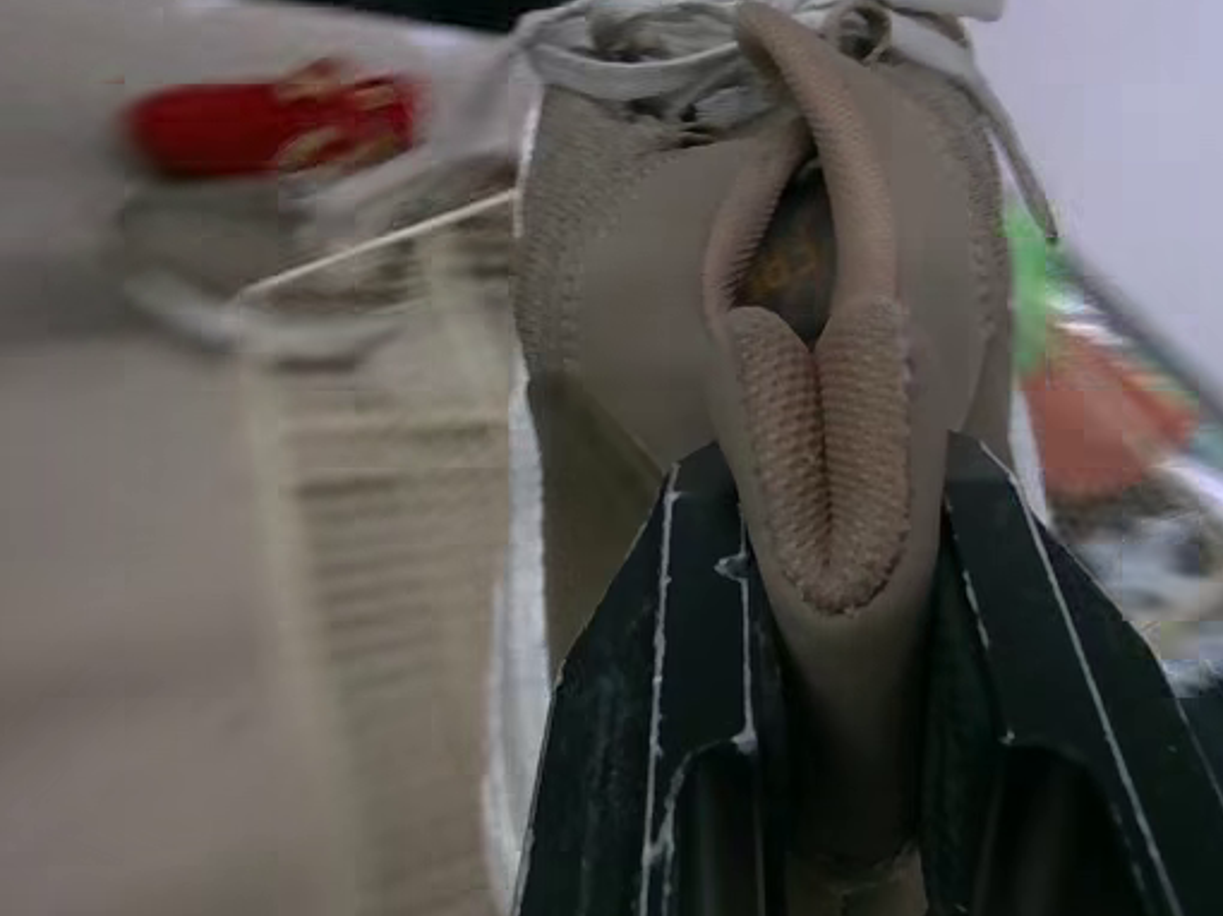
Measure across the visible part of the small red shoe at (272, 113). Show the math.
Real span ≈ 5.0 cm
Edge pixels: (270, 82), (277, 170)
Apparent span = sqrt((277 - 270)^2 + (170 - 82)^2) = 88 px
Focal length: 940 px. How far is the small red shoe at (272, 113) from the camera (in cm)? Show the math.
Depth = focal length * real span / apparent span = 940 * 5.0 / 88 = 53.4 cm
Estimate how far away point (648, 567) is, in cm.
6.7
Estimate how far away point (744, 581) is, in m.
0.065
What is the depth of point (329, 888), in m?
0.302
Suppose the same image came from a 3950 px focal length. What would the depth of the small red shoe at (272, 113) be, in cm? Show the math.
Depth = focal length * real span / apparent span = 3950 * 5.0 / 88 = 224.4 cm
